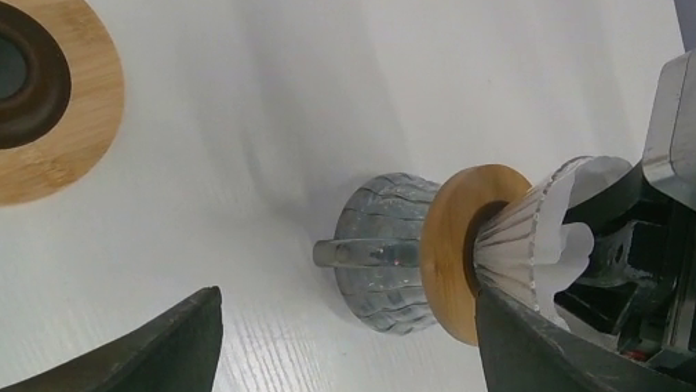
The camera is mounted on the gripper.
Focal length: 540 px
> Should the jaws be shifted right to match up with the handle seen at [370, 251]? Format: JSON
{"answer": true}
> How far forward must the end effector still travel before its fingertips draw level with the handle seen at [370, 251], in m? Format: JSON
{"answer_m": 0.124}
